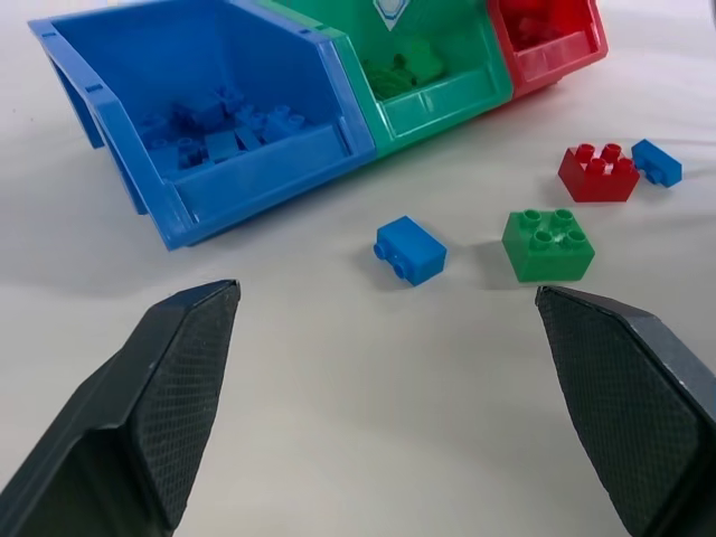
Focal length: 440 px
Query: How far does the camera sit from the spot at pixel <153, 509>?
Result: 6.4 cm
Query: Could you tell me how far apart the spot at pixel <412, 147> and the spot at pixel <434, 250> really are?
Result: 11.8 cm
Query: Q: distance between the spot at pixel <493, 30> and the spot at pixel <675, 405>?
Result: 30.2 cm
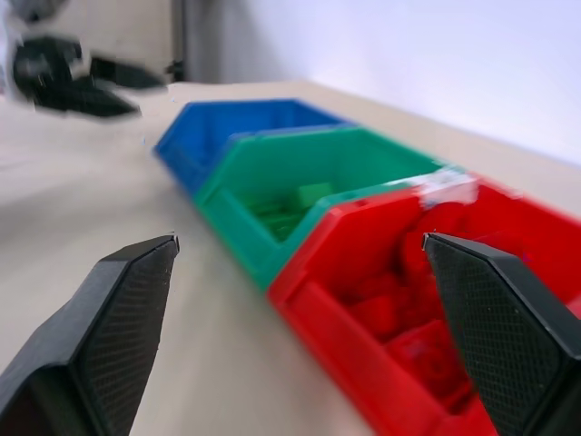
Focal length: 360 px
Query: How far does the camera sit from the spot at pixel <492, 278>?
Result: 7.1 cm
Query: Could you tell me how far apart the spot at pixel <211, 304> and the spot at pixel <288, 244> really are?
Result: 6.7 cm
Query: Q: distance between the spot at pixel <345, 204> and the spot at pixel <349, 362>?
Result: 8.6 cm
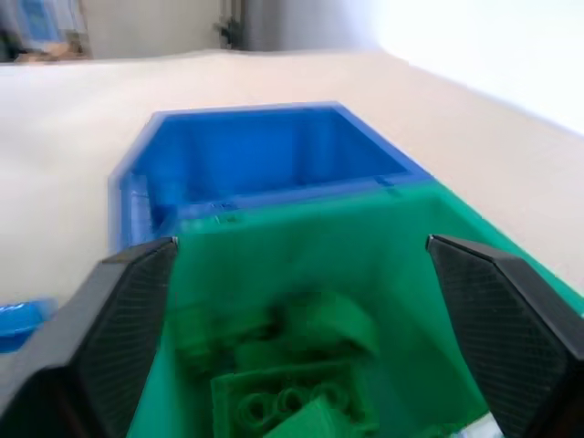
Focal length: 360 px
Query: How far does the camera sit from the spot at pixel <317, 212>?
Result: 17.6 cm
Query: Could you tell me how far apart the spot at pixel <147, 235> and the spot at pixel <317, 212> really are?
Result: 8.6 cm
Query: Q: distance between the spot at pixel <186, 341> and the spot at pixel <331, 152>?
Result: 19.8 cm
